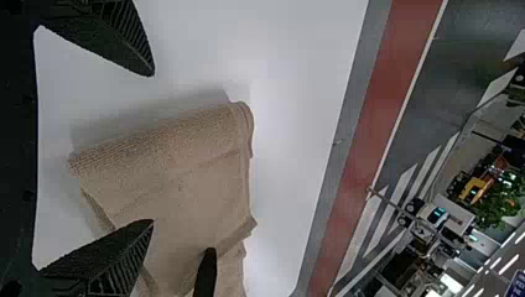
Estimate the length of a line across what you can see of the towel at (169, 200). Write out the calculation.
Physical size: about 21.1 cm
Endpoints: (90, 203), (247, 199)
Apparent size = sqrt((247 - 90)^2 + (203 - 199)^2) = 157 px
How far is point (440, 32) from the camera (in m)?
2.583
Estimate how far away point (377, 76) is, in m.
2.180
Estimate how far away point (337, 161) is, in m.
2.481
